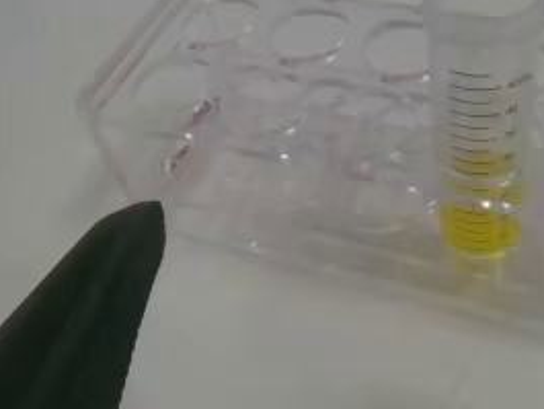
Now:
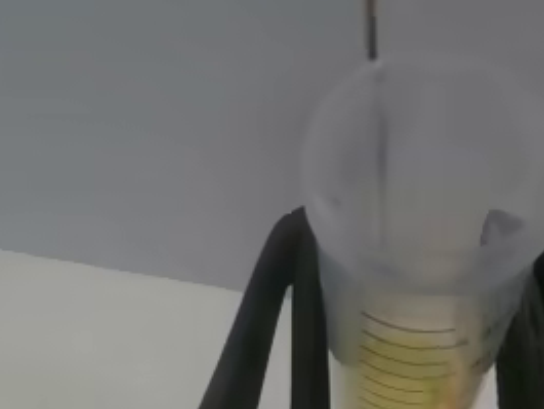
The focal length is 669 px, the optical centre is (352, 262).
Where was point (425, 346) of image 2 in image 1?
moved
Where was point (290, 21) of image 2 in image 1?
out of view
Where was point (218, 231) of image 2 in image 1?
out of view
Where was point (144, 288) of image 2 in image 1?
out of view
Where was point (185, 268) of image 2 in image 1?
out of view
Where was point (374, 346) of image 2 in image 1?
moved
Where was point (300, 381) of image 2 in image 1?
on the gripper
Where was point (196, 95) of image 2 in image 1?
out of view
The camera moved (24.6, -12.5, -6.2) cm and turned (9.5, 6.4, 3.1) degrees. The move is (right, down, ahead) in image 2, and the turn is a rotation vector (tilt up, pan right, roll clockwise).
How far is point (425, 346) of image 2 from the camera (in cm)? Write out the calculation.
In image 1: it moved, so can't triangulate
Depth by eye ≈ 10.7 cm
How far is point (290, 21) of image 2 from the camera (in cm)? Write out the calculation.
In image 1: out of view, so can't triangulate
Depth by eye ≈ 30.1 cm
